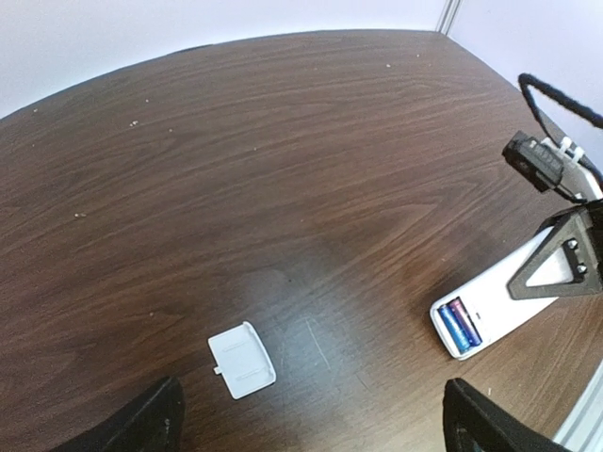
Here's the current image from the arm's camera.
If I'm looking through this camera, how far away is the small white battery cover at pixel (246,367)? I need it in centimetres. 21.0
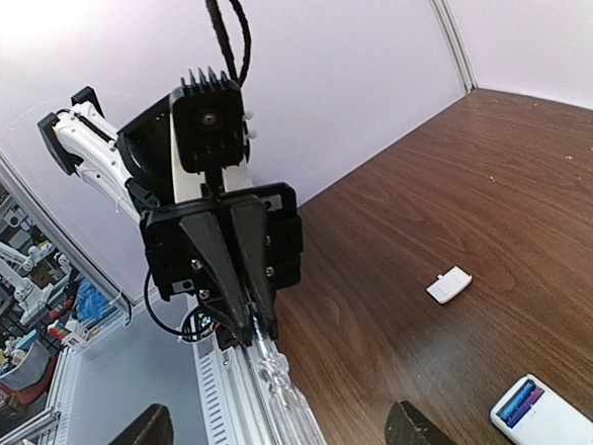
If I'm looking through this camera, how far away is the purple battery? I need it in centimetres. 21.3
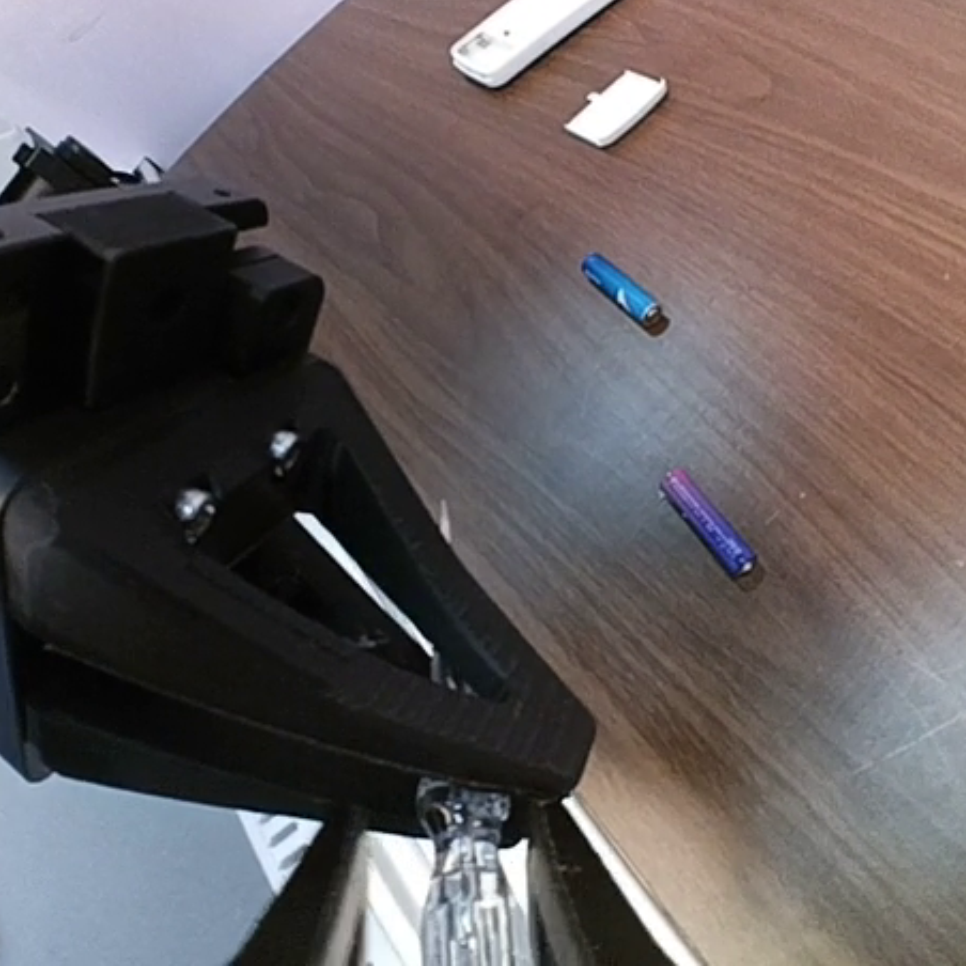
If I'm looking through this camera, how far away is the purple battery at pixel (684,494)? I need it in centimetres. 23.5
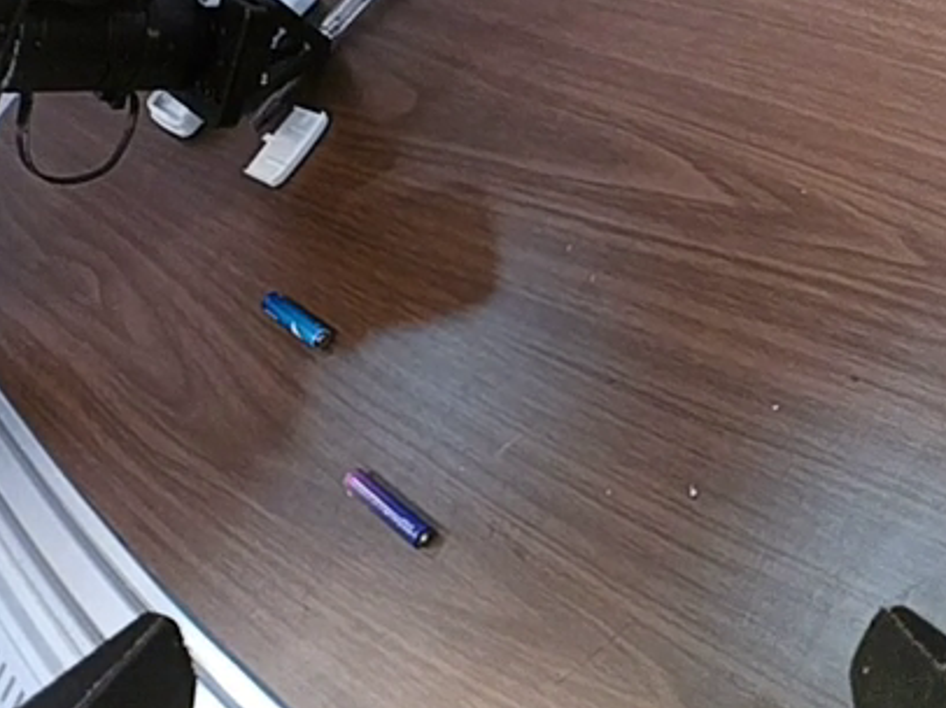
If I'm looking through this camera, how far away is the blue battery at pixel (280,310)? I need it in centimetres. 35.9
